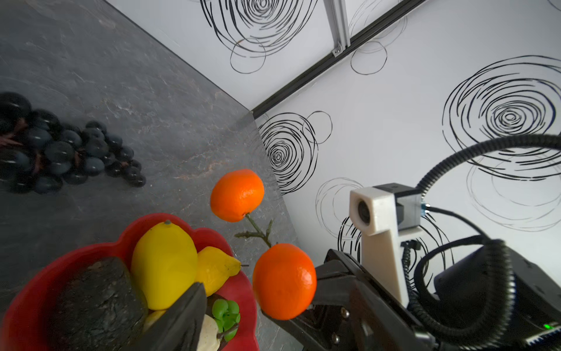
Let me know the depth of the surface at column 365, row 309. 8.1 cm
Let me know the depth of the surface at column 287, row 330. 15.1 cm
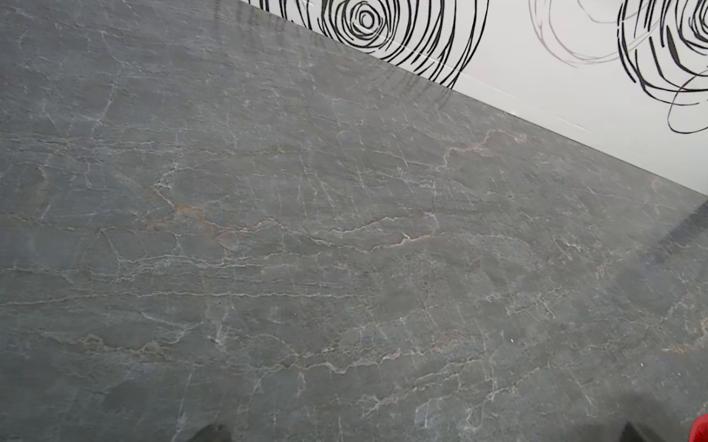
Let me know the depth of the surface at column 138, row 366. 21.2 cm
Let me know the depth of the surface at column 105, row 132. 28.9 cm
